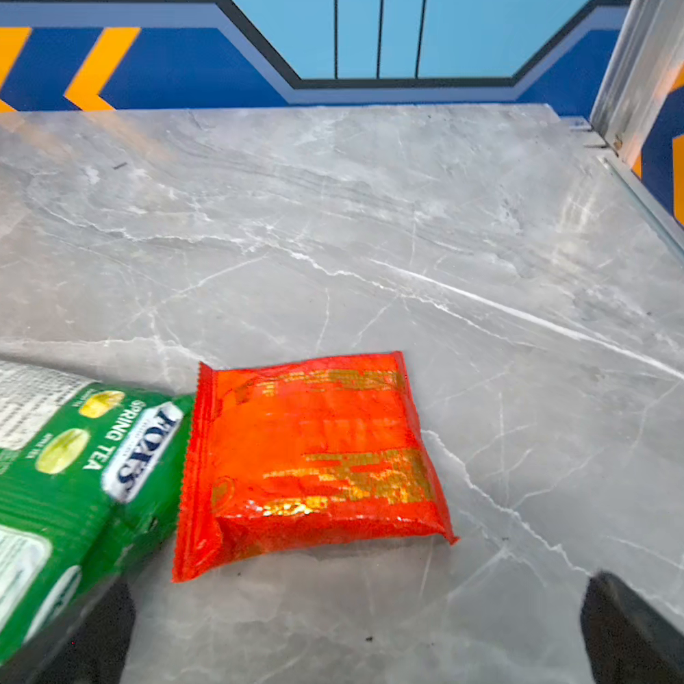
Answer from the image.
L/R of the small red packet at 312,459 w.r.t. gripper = Left
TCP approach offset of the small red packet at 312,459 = 72 mm
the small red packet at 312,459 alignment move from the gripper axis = Left 18 mm; down 26 mm
